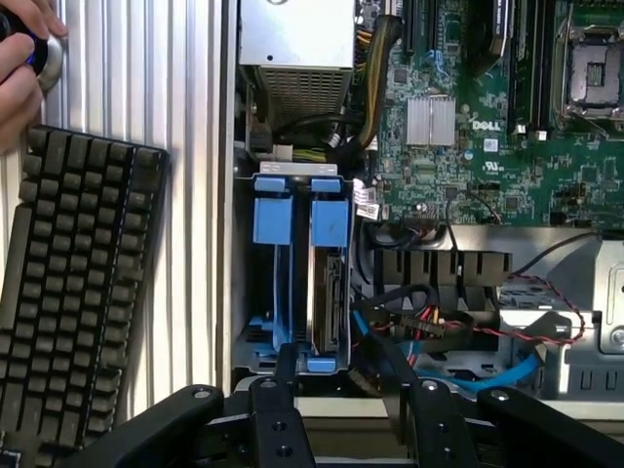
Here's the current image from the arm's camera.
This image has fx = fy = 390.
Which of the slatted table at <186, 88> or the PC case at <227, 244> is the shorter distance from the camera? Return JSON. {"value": "PC case"}
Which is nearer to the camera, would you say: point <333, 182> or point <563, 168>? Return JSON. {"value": "point <333, 182>"}
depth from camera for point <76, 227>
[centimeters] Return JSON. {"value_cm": 35.1}
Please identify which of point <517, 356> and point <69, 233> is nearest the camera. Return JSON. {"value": "point <517, 356>"}
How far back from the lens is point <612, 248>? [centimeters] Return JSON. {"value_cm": 28.2}
